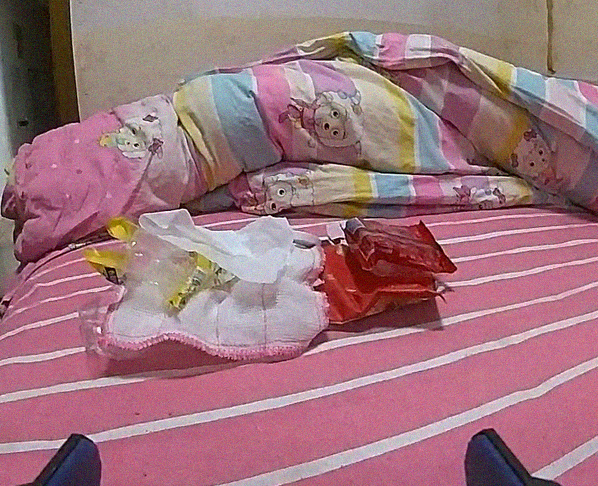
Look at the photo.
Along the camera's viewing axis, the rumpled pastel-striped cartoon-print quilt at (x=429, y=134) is 29.9 inches out.
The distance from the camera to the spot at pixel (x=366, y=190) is 28.3 inches.
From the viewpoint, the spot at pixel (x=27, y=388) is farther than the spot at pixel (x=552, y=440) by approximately 2.1 inches.
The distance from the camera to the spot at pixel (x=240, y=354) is 13.9 inches.
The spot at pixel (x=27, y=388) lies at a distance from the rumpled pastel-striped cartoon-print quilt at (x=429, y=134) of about 27.8 inches.
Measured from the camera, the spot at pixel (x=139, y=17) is 60.3 inches away.
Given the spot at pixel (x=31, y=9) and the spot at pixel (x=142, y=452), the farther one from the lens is the spot at pixel (x=31, y=9).
